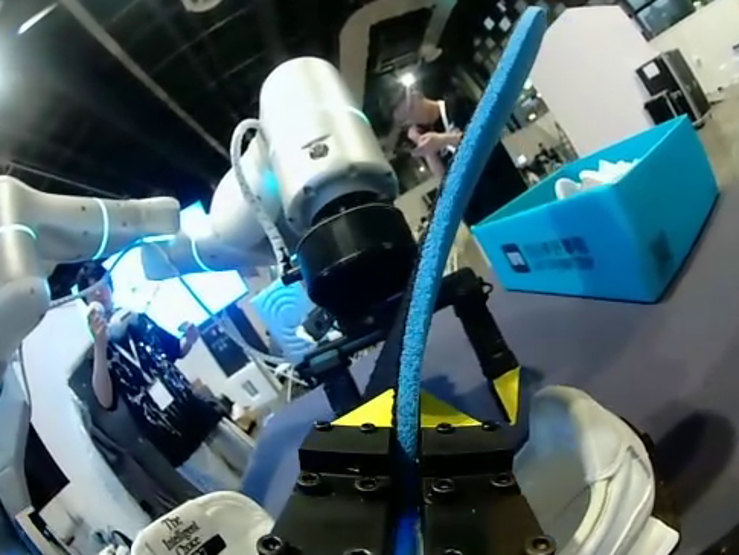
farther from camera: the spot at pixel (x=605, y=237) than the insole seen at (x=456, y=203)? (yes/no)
yes

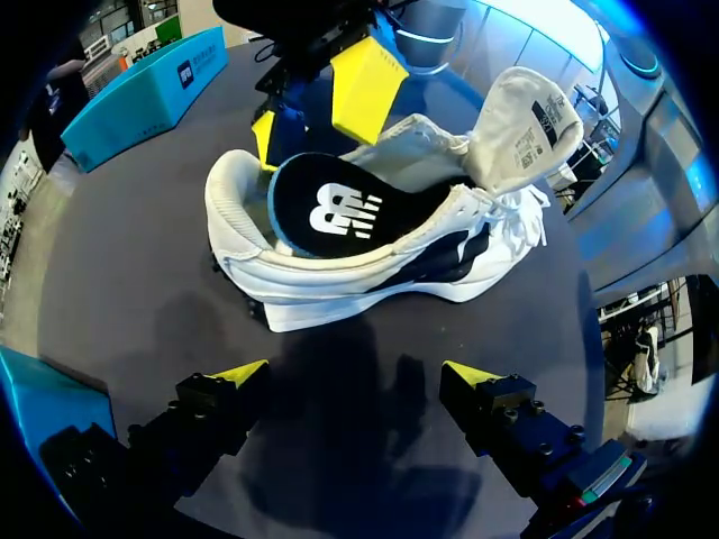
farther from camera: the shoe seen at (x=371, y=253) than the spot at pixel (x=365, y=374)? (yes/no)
no

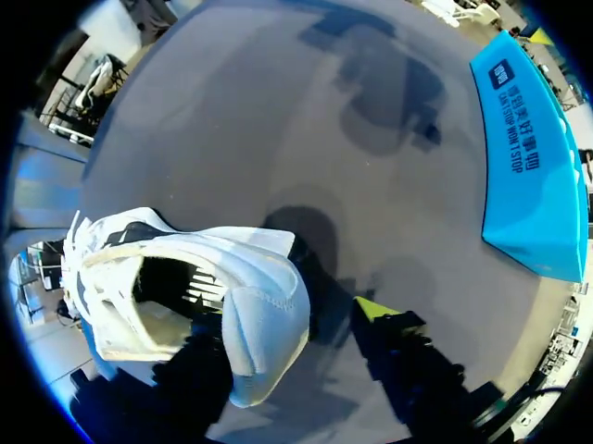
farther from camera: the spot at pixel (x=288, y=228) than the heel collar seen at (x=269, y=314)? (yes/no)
yes

